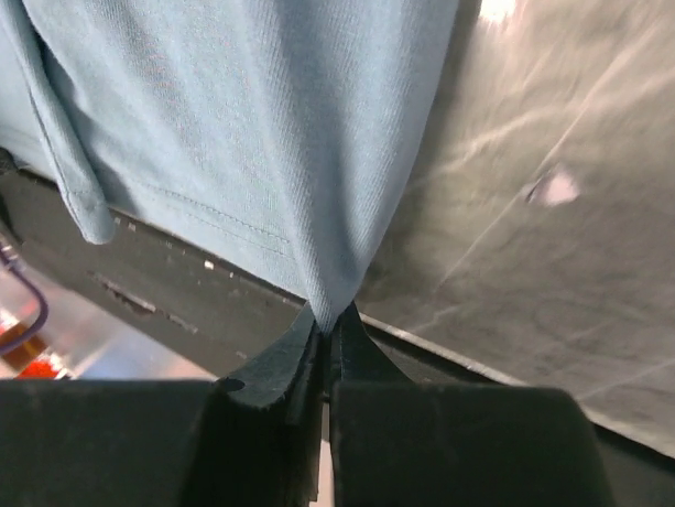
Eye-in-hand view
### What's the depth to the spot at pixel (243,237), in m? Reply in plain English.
Its depth is about 0.157 meters.

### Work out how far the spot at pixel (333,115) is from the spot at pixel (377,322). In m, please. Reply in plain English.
About 0.079 meters.

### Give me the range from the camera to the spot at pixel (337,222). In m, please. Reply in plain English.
Close to 0.113 meters.

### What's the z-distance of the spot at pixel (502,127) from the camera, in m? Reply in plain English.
Depth: 0.084 meters.

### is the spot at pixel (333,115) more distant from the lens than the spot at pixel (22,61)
no

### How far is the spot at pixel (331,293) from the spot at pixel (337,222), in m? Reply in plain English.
~0.022 meters

